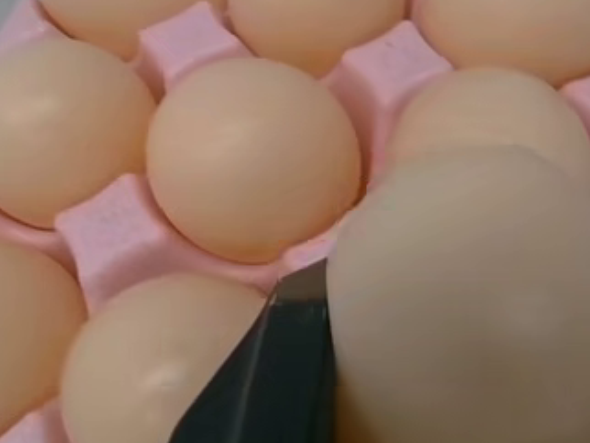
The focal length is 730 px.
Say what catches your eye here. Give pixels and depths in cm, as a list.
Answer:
- pale pink egg carton [383, 77]: 13.7 cm

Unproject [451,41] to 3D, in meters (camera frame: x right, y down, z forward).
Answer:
(0.030, -0.035, 0.137)

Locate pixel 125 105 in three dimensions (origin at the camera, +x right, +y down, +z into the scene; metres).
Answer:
(-0.030, -0.021, 0.137)

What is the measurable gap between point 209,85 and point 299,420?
7.6 centimetres

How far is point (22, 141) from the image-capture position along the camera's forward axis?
13.1cm

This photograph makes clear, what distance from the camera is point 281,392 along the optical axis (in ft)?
0.217

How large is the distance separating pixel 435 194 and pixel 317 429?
26 millimetres

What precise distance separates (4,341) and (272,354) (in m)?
0.060

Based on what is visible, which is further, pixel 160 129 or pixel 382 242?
pixel 160 129

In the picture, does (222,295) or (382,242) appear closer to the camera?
(382,242)

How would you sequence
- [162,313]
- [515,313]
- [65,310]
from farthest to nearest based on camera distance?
1. [65,310]
2. [162,313]
3. [515,313]

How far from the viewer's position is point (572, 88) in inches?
5.25

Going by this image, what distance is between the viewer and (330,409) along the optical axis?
0.225 feet

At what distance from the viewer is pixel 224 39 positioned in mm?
147

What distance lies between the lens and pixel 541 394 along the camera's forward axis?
63 mm

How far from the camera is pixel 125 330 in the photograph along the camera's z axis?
104mm

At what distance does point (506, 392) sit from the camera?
0.064 metres

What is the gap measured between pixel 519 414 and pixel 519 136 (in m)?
0.062
